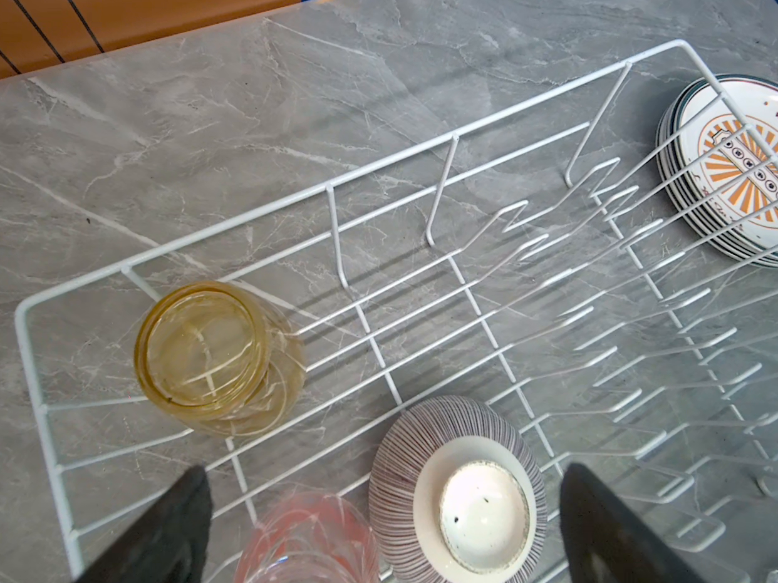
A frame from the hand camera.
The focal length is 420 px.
Question: distance from fingertips to the dish rack near (555,302)? Write numbers in words.
Answer: Twelve inches

